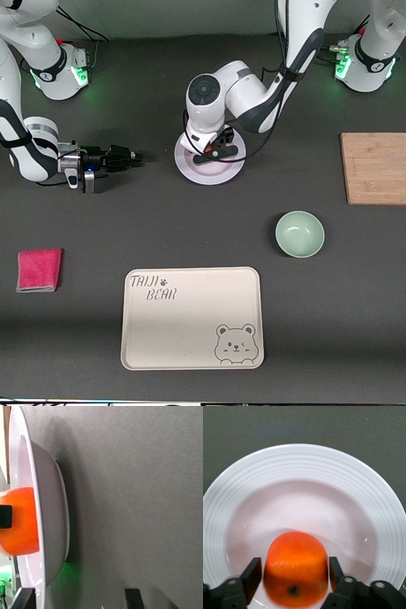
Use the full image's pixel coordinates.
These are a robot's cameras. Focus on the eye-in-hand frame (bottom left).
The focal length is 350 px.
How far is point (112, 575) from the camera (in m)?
0.217
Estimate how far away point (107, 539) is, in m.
0.221
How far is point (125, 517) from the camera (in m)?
0.191
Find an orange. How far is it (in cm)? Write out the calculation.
Pixel: (19, 528)
Edge pixels: (10, 489), (16, 555)
Size in the image = √((16 - 10)² + (555 - 489)²) = 66 px
Physical size ≈ 6.9 cm
Depth = focal length · physical size / size in the image = 350 · 6.9 / 66 = 36.6 cm
